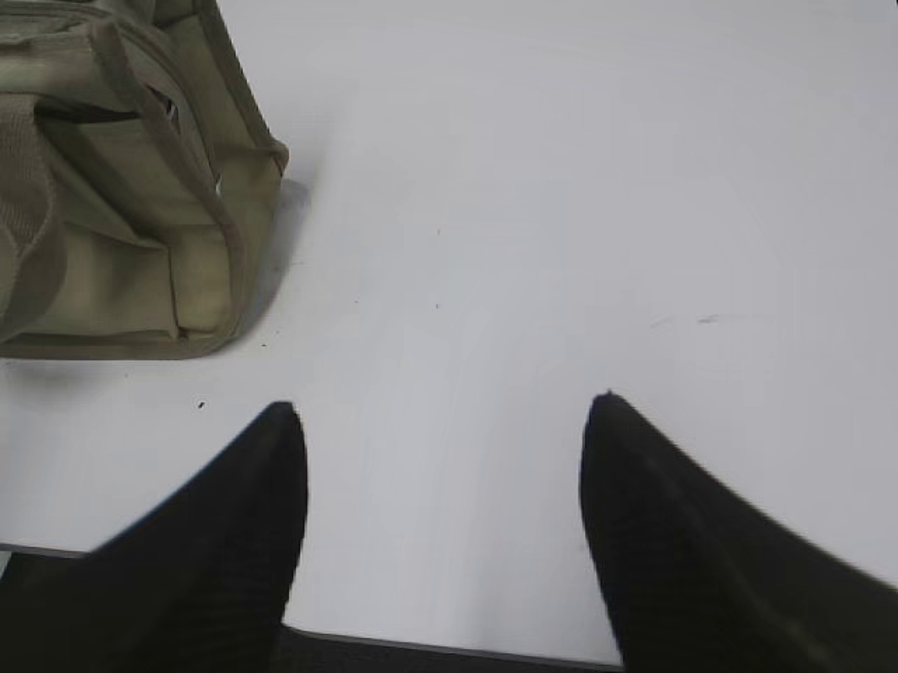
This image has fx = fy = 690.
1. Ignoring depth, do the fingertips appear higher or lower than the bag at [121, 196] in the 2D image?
lower
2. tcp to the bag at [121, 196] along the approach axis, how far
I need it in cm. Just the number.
25.4
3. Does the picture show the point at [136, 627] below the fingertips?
yes
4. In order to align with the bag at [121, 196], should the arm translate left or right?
left
